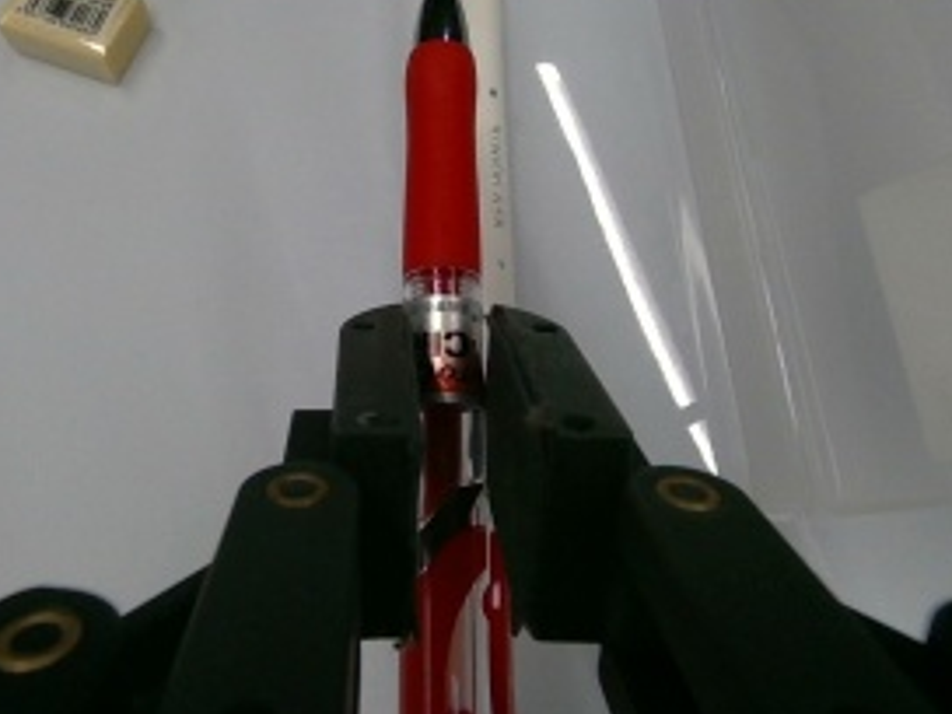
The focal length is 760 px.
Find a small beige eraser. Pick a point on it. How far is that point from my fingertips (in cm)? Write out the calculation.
Where the fingertips would meet: at (430, 355), depth ~ 11.2 cm
Small beige eraser: at (75, 22), depth ~ 19.9 cm
Ahead = object depth - fingertip depth = 19.9 - 11.2 = 8.7 cm
Right of the fingertips ~ -8.6 cm
Down from the fingertips ~ -8.2 cm
Total distance = sqrt(ahead**2 + right**2 + down**2) = sqrt(8.7**2 + (-8.6)**2 + (-8.2)**2) = 14.7 cm
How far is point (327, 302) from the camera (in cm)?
18.7
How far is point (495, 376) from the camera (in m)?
0.087
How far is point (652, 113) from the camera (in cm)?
20.6
